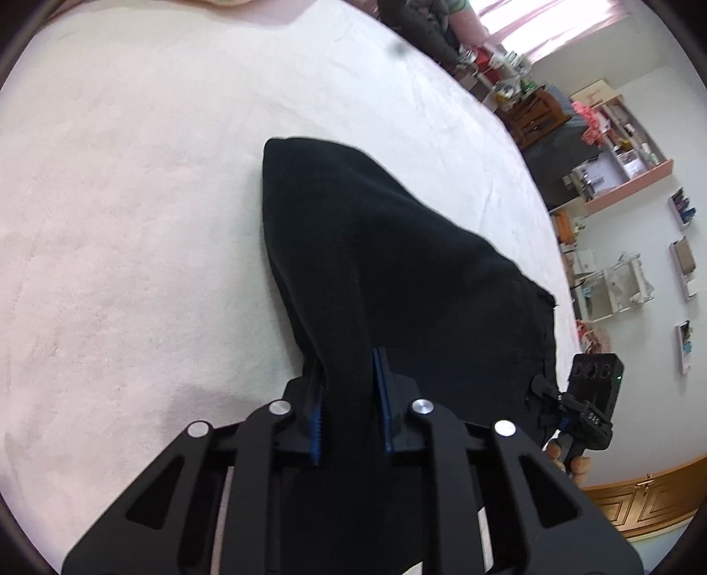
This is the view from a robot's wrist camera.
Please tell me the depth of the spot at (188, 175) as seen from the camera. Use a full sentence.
The distance from the camera to the spot at (188, 175) is 119 mm.

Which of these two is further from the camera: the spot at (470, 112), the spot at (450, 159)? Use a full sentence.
Between the spot at (450, 159) and the spot at (470, 112), the one that lies farther from the camera is the spot at (470, 112).

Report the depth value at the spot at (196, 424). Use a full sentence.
Seen from the camera, the spot at (196, 424) lies at a depth of 63 mm.

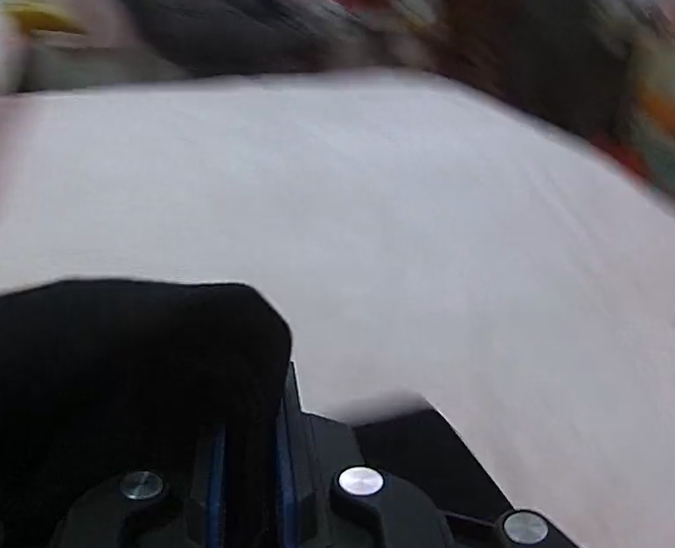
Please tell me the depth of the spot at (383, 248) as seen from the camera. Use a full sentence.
The distance from the camera to the spot at (383, 248) is 604 mm.

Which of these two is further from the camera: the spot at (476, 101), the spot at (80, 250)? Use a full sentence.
Between the spot at (80, 250) and the spot at (476, 101), the one that lies farther from the camera is the spot at (476, 101).

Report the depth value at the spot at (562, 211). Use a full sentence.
Seen from the camera, the spot at (562, 211) lies at a depth of 743 mm.

